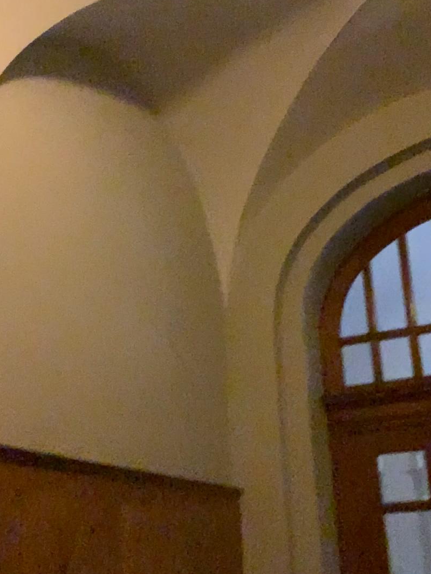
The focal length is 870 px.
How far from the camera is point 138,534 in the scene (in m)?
4.26

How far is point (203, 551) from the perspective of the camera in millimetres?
4888

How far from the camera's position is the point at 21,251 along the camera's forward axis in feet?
12.6

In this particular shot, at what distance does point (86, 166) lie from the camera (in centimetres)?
449

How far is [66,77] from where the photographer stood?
4471 millimetres

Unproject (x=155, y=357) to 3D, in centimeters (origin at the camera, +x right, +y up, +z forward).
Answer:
(-33, -39, 482)

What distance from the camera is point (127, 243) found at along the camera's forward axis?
4746 mm

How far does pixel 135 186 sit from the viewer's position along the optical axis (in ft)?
16.3

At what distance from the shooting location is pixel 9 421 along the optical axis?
3.55 m

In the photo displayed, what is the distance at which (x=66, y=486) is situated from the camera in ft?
12.4
